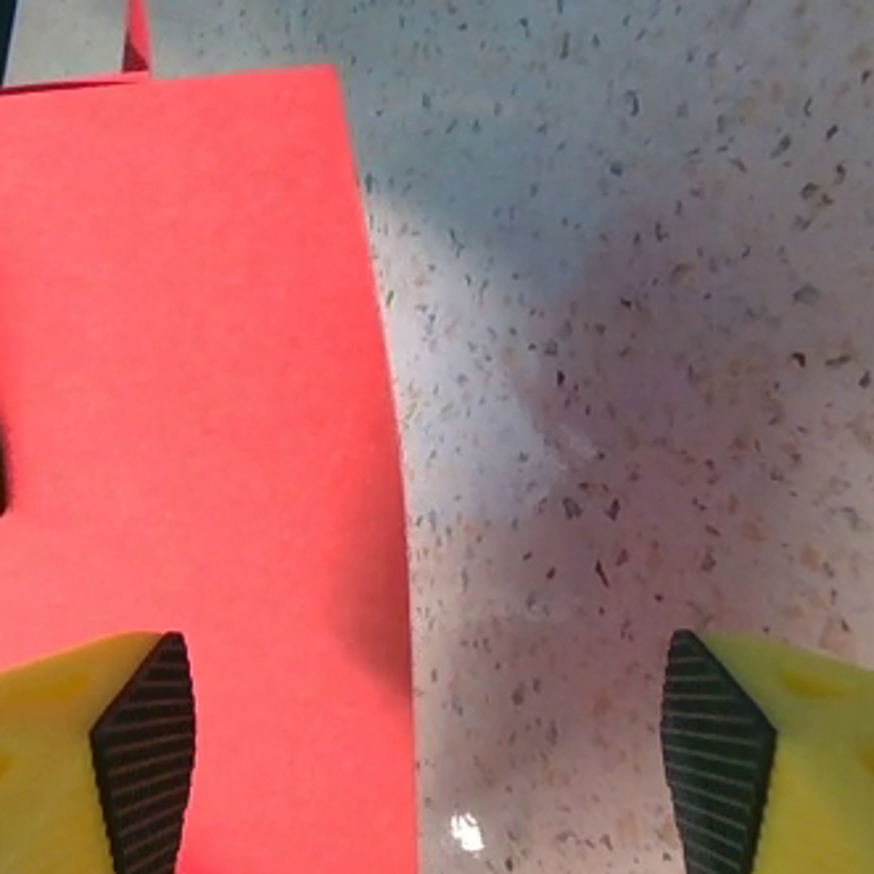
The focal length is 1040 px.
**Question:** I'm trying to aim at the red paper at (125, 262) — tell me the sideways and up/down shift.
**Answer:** 3.3 cm left, 2.5 cm up

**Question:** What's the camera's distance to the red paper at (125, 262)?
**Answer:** 11.4 cm

